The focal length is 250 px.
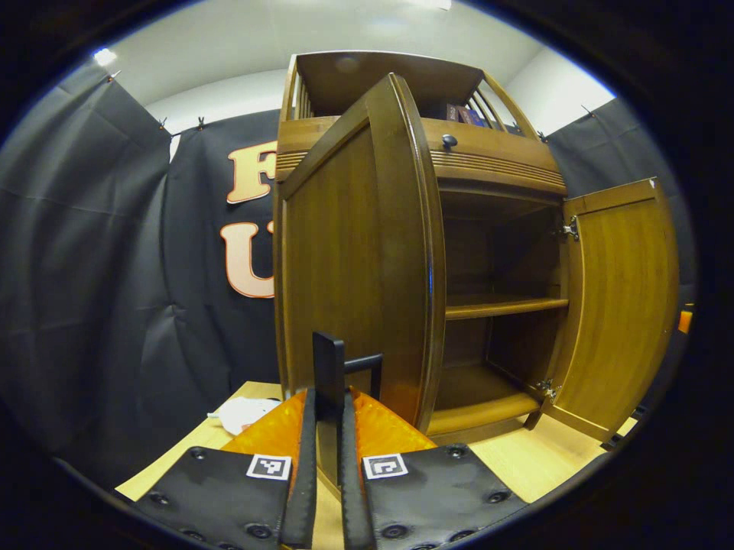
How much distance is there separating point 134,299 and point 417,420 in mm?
904

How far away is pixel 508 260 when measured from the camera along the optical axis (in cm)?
63.4

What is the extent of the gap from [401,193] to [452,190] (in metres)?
0.280

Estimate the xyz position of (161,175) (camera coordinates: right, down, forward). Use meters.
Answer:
(-0.852, -0.510, 0.690)

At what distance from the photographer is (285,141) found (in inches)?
13.64

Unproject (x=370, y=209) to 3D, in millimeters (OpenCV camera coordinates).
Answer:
(4, -56, 181)

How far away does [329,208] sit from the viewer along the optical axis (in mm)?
238

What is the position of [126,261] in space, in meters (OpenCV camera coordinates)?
(-0.779, -0.058, 0.511)

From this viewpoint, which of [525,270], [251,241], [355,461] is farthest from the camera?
[251,241]

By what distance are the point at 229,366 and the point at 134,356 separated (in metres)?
0.461

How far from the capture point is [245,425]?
1.309 feet

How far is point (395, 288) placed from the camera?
0.503 feet

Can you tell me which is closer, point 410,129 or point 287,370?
point 410,129

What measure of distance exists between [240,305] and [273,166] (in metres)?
0.664

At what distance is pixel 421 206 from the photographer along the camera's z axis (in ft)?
0.452

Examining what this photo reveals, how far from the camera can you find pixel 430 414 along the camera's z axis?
0.457ft

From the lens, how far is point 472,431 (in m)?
0.389

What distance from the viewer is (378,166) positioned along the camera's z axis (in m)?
0.162

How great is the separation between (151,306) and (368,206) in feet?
2.918

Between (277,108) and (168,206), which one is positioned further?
(277,108)

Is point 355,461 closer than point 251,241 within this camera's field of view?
Yes

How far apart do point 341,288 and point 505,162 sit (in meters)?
0.423

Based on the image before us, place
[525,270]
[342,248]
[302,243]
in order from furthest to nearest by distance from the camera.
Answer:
[525,270], [302,243], [342,248]
